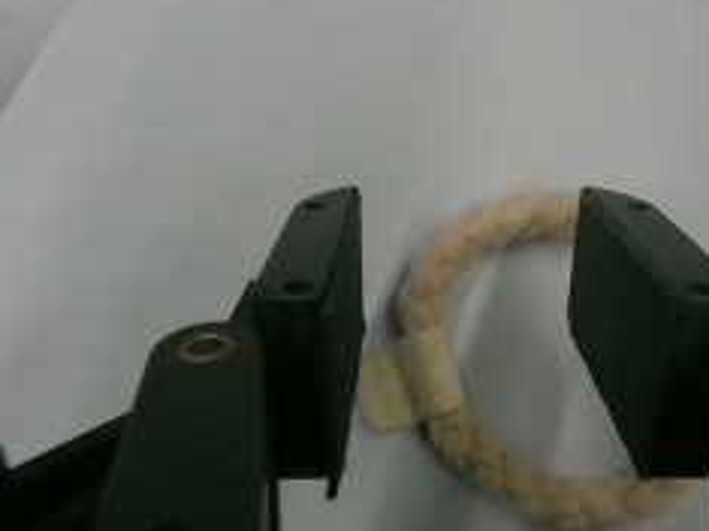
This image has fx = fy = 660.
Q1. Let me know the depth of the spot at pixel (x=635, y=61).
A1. 12.8 cm

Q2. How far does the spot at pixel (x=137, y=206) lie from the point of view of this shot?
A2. 12.8 cm

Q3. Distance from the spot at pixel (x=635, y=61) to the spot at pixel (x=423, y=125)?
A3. 4.5 cm

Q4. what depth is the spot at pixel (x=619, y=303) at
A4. 8.3 cm

